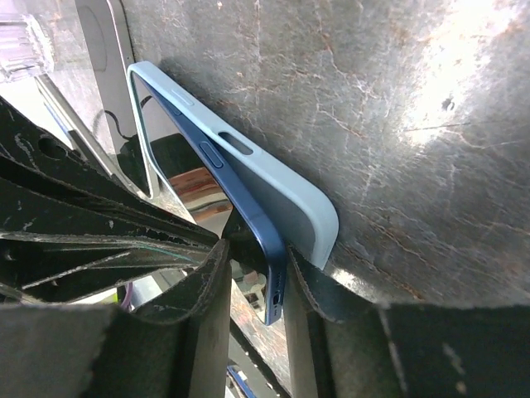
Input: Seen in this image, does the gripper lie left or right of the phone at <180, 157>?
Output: right
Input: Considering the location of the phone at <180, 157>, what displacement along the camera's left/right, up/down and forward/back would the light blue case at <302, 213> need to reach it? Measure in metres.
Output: left: 0.056 m, up: 0.026 m, forward: 0.050 m
